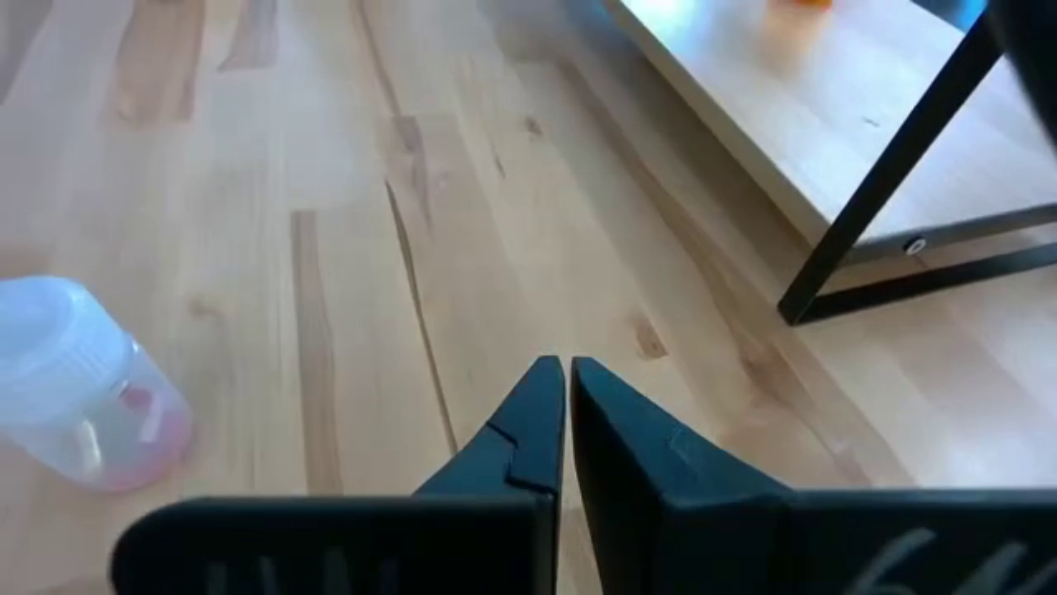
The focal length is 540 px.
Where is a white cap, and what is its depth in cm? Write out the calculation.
Location: (63, 341)
Endpoints: (65, 280), (65, 417)
Apparent size = 417 - 280 = 137 px
Real size ~ 3.2 cm
Depth = focal length * real size / apparent size = 540 * 3.2 / 137 = 12.6 cm
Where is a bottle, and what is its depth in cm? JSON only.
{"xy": [93, 407], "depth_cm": 12.7}
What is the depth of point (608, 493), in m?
0.08
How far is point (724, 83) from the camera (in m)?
0.25
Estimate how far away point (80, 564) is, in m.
0.14
